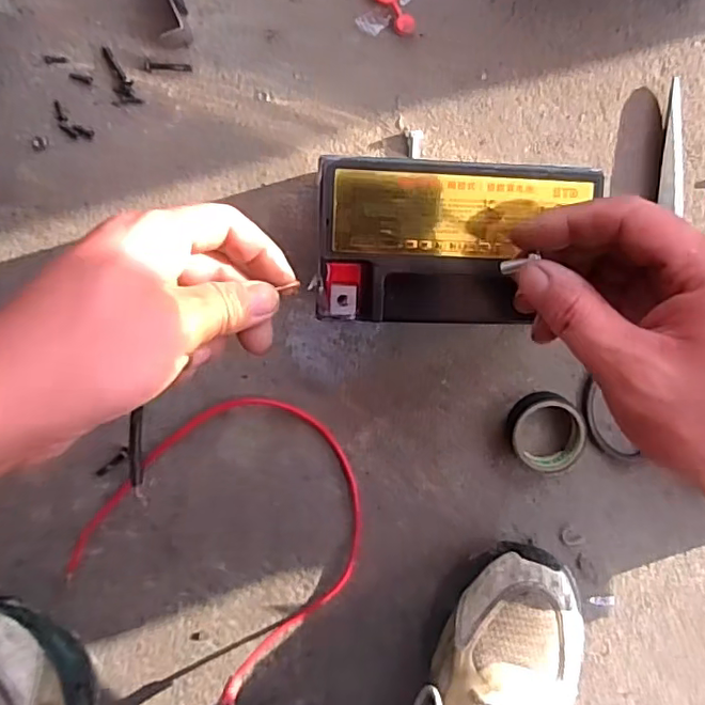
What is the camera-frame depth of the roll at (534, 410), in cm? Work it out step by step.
Opposite edges: (547, 391), (547, 475)
Real size parallel to the image plane ≈ 5.6 cm
Size in pixels = 475 − 391 = 84 px
Focal length ≈ 600 px
Distance = focal length × real size ÷ size in pixels = 600 × 5.6 ÷ 84 = 40.0 cm
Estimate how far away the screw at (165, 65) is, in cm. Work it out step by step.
Opposite edges: (144, 65), (193, 70)
Real size parallel to the image plane ≈ 2.9 cm
Size in pixels = √((193 − 144)² + (70 − 65)²) = 49 px
Distance = focal length × real size ÷ size in pixels = 600 × 2.9 ÷ 49 = 35.5 cm
